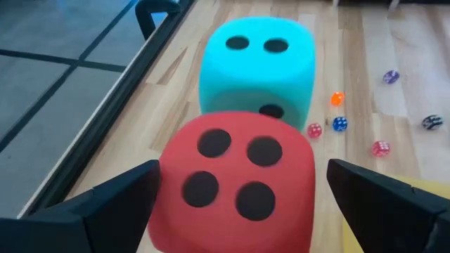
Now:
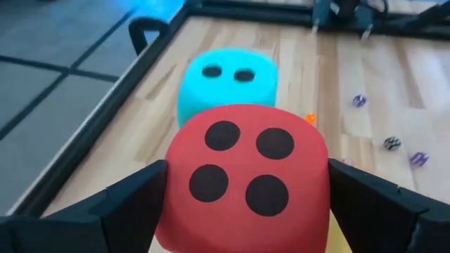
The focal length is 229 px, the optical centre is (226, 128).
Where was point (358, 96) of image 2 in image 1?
[390, 72]
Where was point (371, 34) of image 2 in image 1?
[400, 3]
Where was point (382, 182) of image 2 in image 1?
on the gripper
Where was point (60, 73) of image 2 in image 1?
[69, 65]
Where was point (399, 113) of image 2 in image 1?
[438, 89]
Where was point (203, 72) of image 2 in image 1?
[227, 44]
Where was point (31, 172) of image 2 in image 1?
[48, 164]
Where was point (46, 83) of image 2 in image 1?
[55, 76]
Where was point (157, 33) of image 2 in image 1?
[165, 14]
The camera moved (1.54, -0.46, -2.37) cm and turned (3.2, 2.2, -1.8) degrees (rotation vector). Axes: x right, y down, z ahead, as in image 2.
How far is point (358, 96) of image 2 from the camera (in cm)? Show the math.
Same point in image 1: (390, 72)
Lens distortion: small
With the camera's turn undone = (390, 72) rotated by (-3.2, -2.2, 1.8) degrees = (377, 91)
Parallax in x = 377 - 358 = 19 px
Pixels from centre = 377 - 226 = 151 px
Depth = (focal length × move right - pixels from centre × move ahead) / parallax = (229 × 1.54 - 151 × (-2.37)) / 19 = (352.66 - (-357.87)) / 19 = 710.53 / 19 = 37.4 cm
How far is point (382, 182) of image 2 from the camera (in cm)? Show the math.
Same point in image 1: it moves with the camera, so can't triangulate
Depth by eye ≈ 7.8 cm
